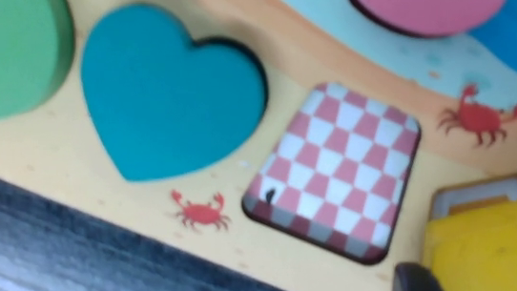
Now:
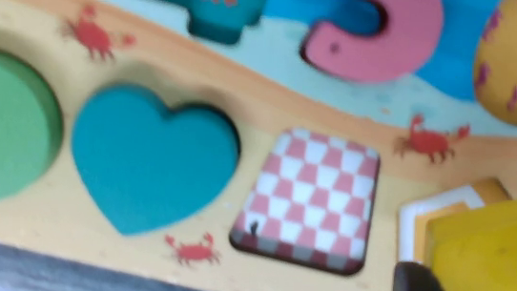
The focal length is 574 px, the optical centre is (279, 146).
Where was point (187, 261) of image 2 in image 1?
[192, 223]
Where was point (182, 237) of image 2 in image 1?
[190, 194]
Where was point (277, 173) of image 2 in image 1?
[303, 135]
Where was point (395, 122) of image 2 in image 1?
[444, 90]
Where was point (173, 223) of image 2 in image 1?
[182, 176]
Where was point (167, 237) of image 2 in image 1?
[174, 191]
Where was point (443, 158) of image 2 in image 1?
[492, 140]
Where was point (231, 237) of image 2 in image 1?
[243, 202]
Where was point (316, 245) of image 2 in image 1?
[335, 225]
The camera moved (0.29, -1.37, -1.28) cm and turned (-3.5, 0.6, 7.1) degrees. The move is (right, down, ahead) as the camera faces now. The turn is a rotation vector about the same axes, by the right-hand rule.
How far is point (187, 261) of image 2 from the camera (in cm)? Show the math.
Same point in image 1: (192, 223)
Lens distortion: small
Without the rotation = (192, 223) rotated by (3.5, -0.6, -7.1) degrees = (194, 198)
Disparity in y = 198 - 261 = -63 px
Pixels from centre = 198 - 146 = 52 px
Depth = (focal length · move down - pixels from centre · move ahead) / disparity = (574 · (-1.37) - 52 · (-1.28)) / (-63) = (-786.38 - (-66.56)) / (-63) = -719.82 / (-63) = 11.4 cm
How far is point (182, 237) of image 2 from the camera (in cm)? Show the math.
Same point in image 1: (190, 194)
Lens distortion: small
Without the rotation = (190, 194) rotated by (3.5, -0.6, -7.1) degrees = (189, 170)
Disparity in y = 170 - 237 = -67 px
Pixels from centre = 170 - 146 = 24 px
Depth = (focal length · move down - pixels from centre · move ahead) / disparity = (574 · (-1.37) - 24 · (-1.28)) / (-67) = (-786.38 - (-30.72)) / (-67) = -755.66 / (-67) = 11.3 cm
